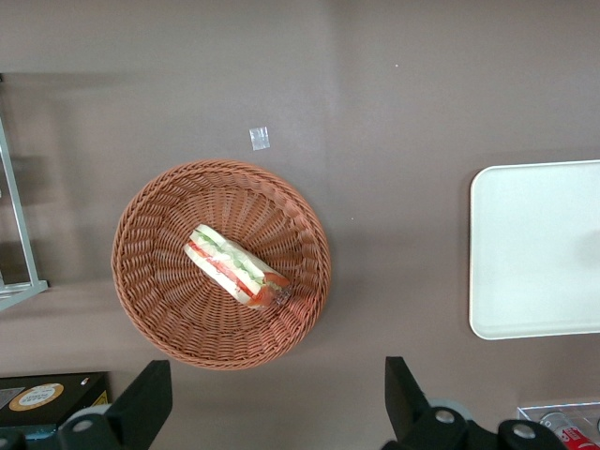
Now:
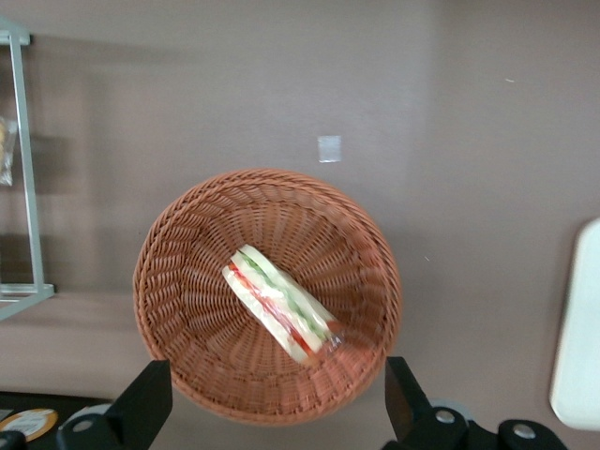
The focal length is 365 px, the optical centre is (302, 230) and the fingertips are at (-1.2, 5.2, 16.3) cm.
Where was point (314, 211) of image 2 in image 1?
[253, 190]
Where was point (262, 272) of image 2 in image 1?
[214, 243]
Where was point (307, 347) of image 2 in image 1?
[250, 292]
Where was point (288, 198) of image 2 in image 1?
[229, 182]
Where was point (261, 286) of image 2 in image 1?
[213, 253]
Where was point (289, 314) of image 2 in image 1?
[235, 270]
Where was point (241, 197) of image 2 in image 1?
[191, 186]
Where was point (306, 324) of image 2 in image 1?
[247, 275]
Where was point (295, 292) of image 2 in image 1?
[240, 254]
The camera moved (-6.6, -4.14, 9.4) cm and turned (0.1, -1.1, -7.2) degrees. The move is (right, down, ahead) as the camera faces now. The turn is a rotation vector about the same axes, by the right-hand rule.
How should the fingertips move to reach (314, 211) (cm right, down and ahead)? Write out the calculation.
Same point in image 1: (253, 190)
Lens distortion: small
Corrected for the turn = (253, 190) rotated by (-0.1, 1.1, 7.2) degrees = (265, 185)
Disparity in x = 265 - 314 = -49 px
Pixels from centre = 265 - 302 = -37 px
Depth = (focal length × move right - pixels from centre × move ahead) / disparity = (365 × (-6.6) - (-37) × 9.4) / (-49) = (-2409 - (-347.8)) / (-49) = -2061.2 / (-49) = 42.1 cm
Right of the camera = (x - centre x) × depth / focal length = (314 - 302) × 42.1 / 365 = 1.4 cm
Down from the camera = (y - centre y) × depth / focal length = (211 - 230) × 42.1 / 365 = -2.2 cm
From the fingertips = (right, down, depth) - fingertips = (1.4, -2.2, 42.1) - (-1.2, 5.2, 16.3) = (2.6, -7.4, 25.8) cm
If I closed now, would that point be between the fingertips? no
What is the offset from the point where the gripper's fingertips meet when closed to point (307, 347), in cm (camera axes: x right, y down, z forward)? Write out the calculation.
Same point in image 1: (250, 292)
Lens distortion: small
Corrected for the turn = (250, 292) rotated by (-0.1, 1.1, 7.2) degrees = (250, 286)
Disparity in y = 286 - 347 = -61 px
Pixels from centre = 286 - 230 = 56 px
Depth = (focal length × move down - pixels from centre × move ahead) / disparity = (365 × (-4.14) - 56 × 9.4) / (-61) = (-1511.1 - 526.4) / (-61) = -2037.5 / (-61) = 33.4 cm
Right of the camera = (x - centre x) × depth / focal length = (307 - 302) × 33.4 / 365 = 0.5 cm
Down from the camera = (y - centre y) × depth / focal length = (347 - 230) × 33.4 / 365 = 10.7 cm
From the fingertips = (right, down, depth) - fingertips = (0.5, 10.7, 33.4) - (-1.2, 5.2, 16.3) = (1.7, 5.5, 17.1) cm
If I closed now, would that point be between the fingertips? no
